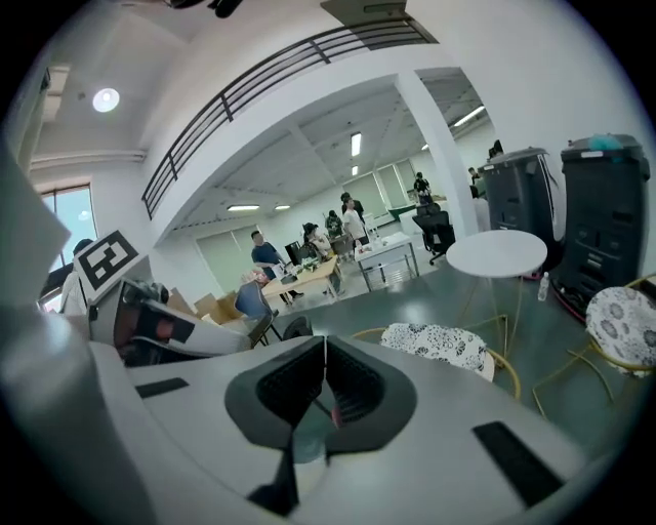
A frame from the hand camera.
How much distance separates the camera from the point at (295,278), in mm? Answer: The camera is 2204 mm from the point at (295,278).
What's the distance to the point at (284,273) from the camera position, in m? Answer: Maybe 2.603 m.
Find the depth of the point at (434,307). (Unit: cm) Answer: 117.6 cm from the camera.
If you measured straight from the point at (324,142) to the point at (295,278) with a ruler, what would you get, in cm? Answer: Around 253.2 cm.
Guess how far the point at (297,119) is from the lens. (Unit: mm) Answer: About 1450 mm from the camera.
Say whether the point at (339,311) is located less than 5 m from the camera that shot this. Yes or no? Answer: Yes.
